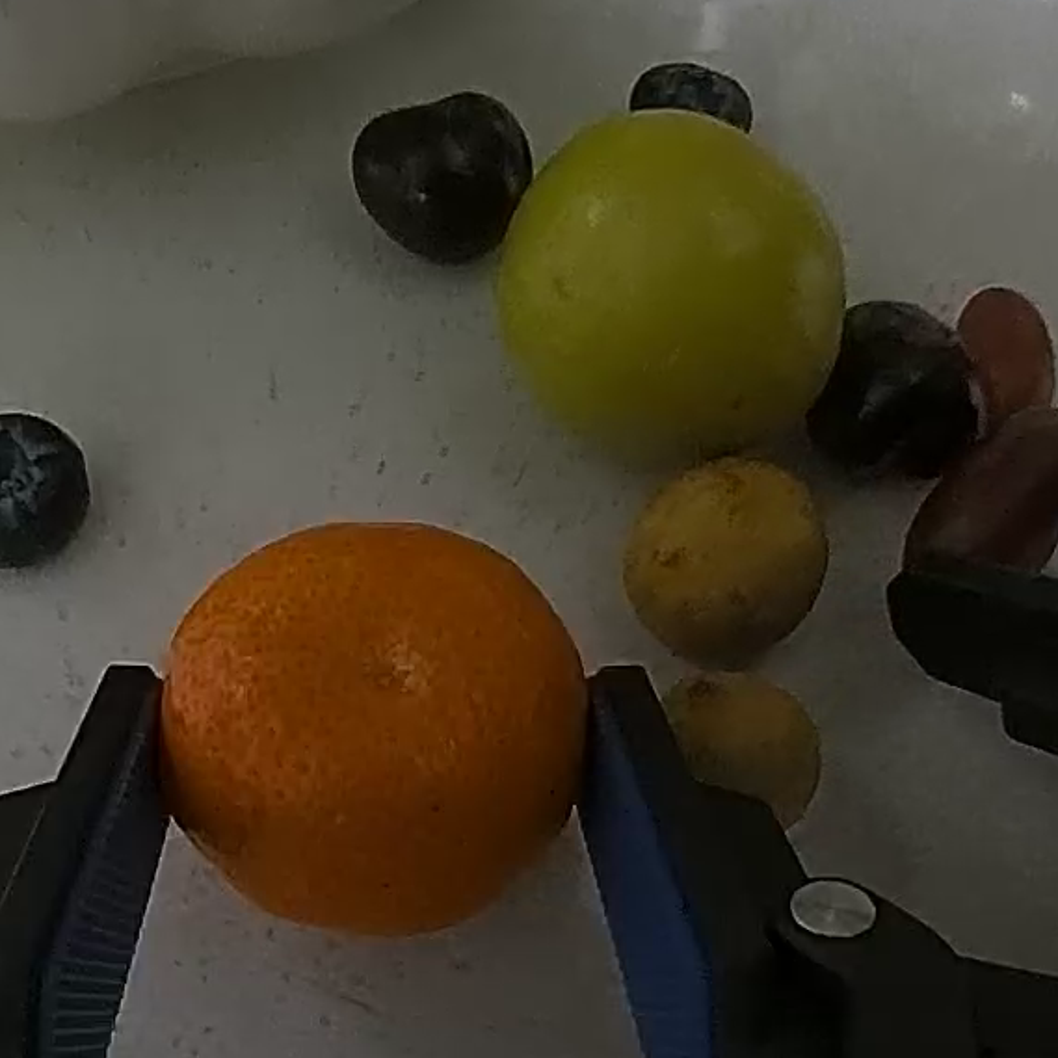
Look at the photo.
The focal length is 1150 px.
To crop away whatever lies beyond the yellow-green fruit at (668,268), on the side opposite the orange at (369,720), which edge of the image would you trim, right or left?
right
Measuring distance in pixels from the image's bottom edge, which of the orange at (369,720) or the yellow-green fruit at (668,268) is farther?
the yellow-green fruit
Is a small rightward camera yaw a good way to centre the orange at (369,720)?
no
